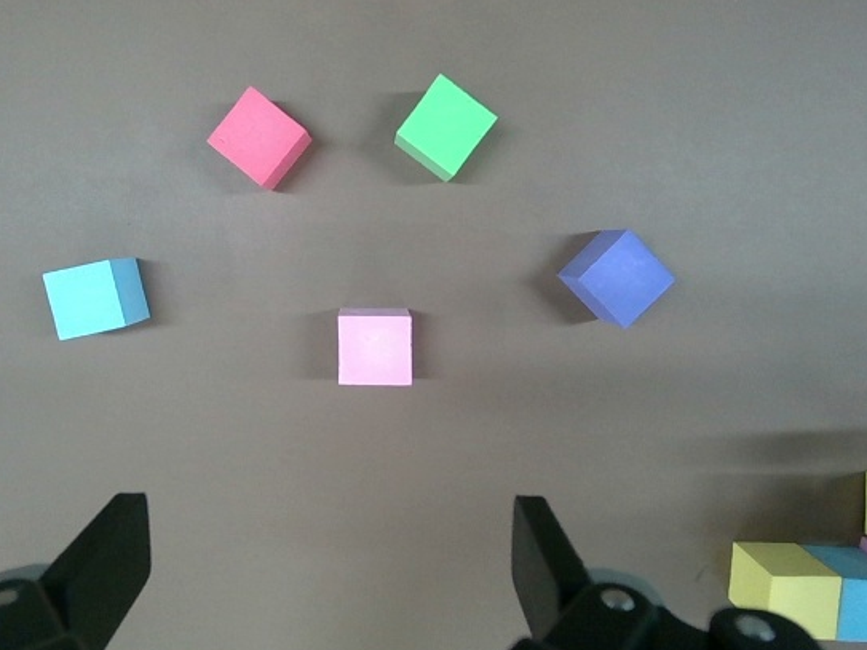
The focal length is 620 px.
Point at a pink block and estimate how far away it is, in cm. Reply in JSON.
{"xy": [256, 138], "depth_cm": 51.2}
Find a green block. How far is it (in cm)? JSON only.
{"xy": [447, 123], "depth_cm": 50.7}
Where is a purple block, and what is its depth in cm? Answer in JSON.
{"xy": [613, 275], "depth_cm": 52.2}
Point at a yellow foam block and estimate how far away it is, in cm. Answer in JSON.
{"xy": [773, 577], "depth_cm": 55.0}
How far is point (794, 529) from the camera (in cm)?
60.6
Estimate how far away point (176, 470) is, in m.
0.60
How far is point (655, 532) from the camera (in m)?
0.61
